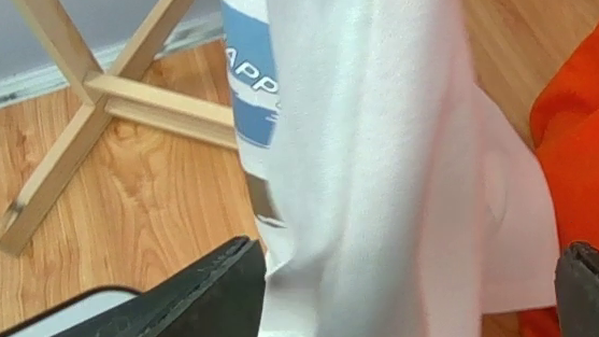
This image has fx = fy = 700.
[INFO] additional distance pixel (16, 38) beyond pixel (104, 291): 7.6 inches
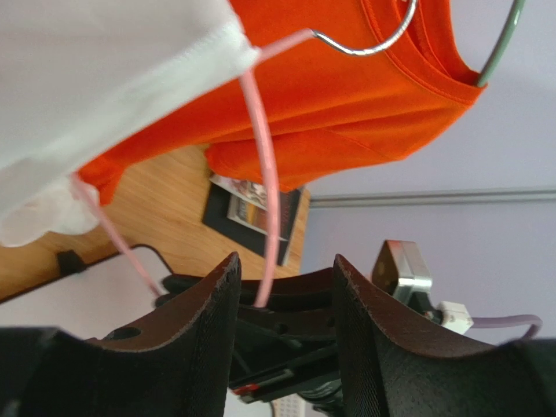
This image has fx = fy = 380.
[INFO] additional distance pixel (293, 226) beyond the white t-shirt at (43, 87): 30.3 inches
